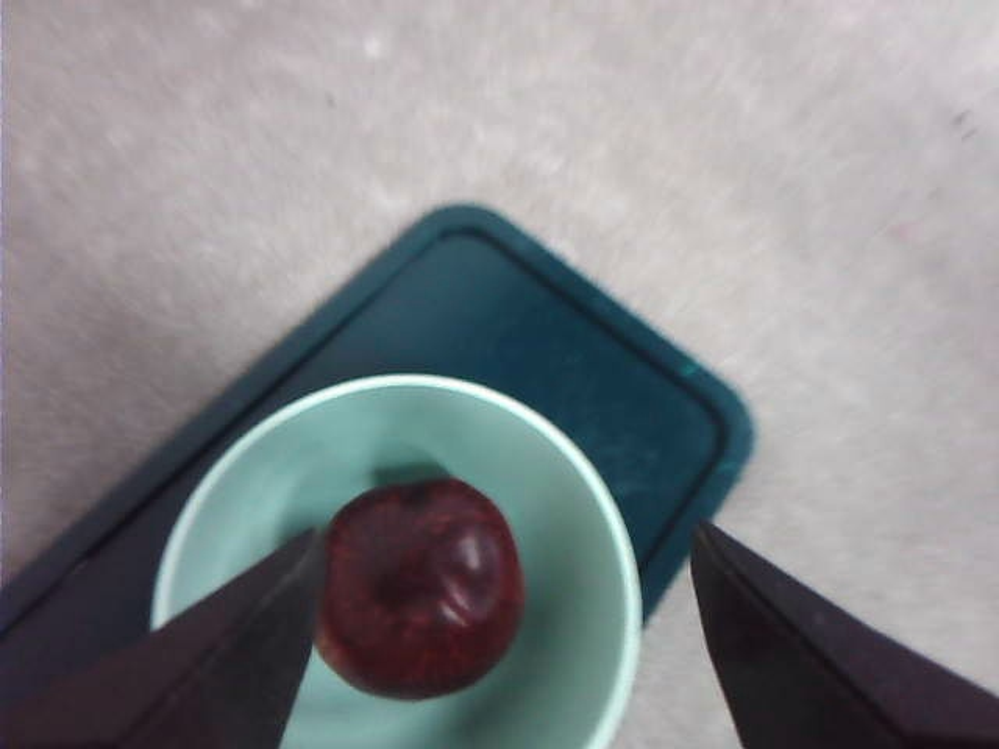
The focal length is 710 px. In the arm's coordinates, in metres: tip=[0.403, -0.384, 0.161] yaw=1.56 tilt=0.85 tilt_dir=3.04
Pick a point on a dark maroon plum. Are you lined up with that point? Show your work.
Dark maroon plum: at (419, 585)
Spot straight below the gripper: (489, 619)
Gap right in the picture ≈ -0.019 m
Gap up in the picture ≈ 0.007 m
Picture right, in the arm's axes = (cos(yaw), sin(yaw)) = (cos(1.56), sin(1.56)) = (0.011, 1.000)
Picture up, in the arm's axes = (-sin(yaw), cos(yaw)) = (-1.000, 0.011)
Move = gap right · picture right + gap up · picture up = -0.019 · (0.011, 1.000) + 0.007 · (-1.000, 0.011) = (-0.007, -0.019) m
Target = tip + move = (0.403, -0.384) + (-0.007, -0.019) = (0.396, -0.403) m
Distance to move = √((-0.007)² + (-0.019)²) = 0.02025 m
Lined up (within 0.02 m)? 0.02025 ≥ 0.02, so no
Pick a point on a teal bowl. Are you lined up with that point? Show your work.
Teal bowl: at (581, 517)
Spot straight below the gripper: (489, 619)
Gap right in the picture ≈ 0.027 m
Gap up in the picture ≈ 0.029 m
Picture right, in the arm's axes = (cos(yaw), sin(yaw)) = (cos(1.56), sin(1.56)) = (0.011, 1.000)
Picture up, in the arm's axes = (-sin(yaw), cos(yaw)) = (-1.000, 0.011)
Move = gap right · picture right + gap up · picture up = 0.027 · (0.011, 1.000) + 0.029 · (-1.000, 0.011) = (-0.029, 0.027) m
Target = tip + move = (0.403, -0.384) + (-0.029, 0.027) = (0.374, -0.357) m
Distance to move = √((-0.029)² + 0.027²) = 0.040 m
Lined up (within 0.02 m)? 0.040 ≥ 0.02, so no
